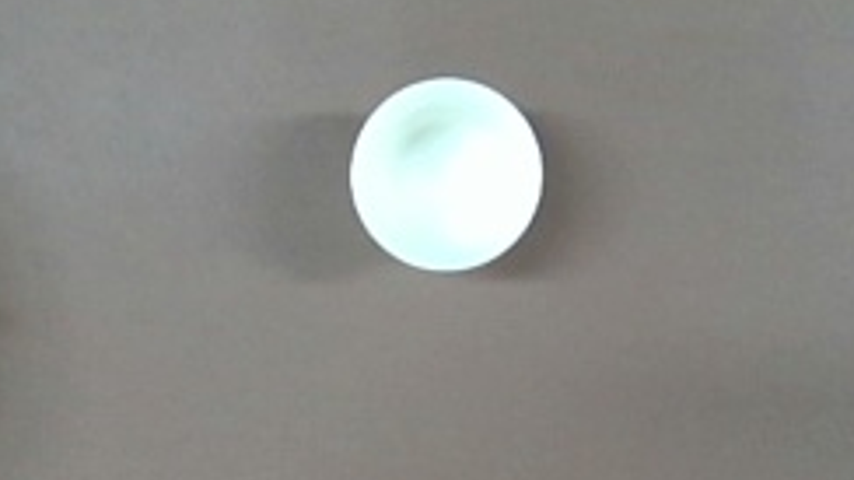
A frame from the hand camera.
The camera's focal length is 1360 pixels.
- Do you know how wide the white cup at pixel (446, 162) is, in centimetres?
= 7
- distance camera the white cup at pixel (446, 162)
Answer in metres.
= 0.55
